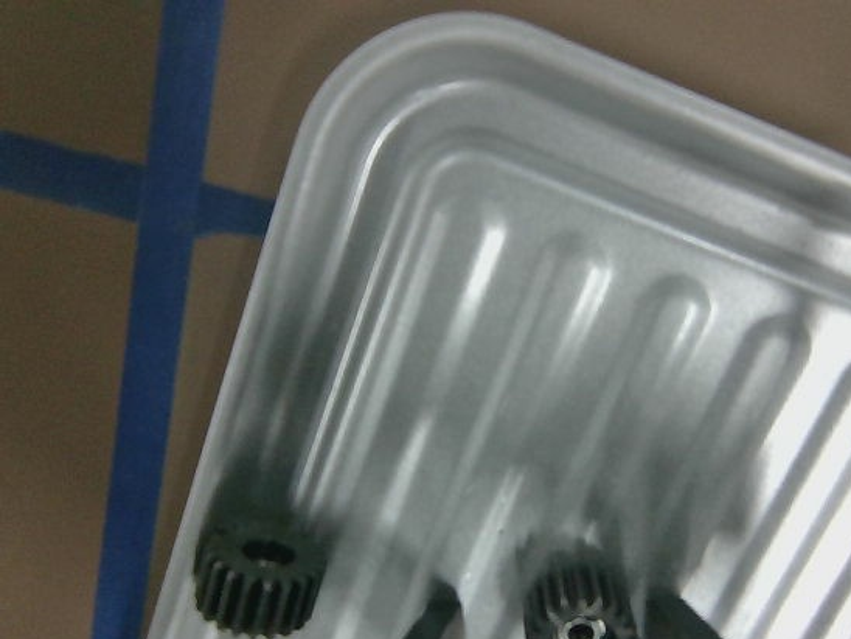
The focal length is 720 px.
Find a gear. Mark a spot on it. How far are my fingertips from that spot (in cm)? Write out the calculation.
Where the fingertips would meet: pixel (553, 633), depth: about 16.0 cm
Gear: pixel (581, 636), depth: about 14.1 cm
Ahead = object depth - fingertip depth = 14.1 - 16.0 = -1.9 cm
Right of the fingertips: about 0.4 cm
Down from the fingertips: about -0.6 cm
Straight-line distance = sqrt(ahead^2 + right^2 + down^2) = sqrt((-1.9)^2 + 0.4^2 + (-0.6)^2) = 2.0 cm
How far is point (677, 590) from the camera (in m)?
0.145
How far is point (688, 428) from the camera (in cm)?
13.7
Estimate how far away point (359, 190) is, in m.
0.123
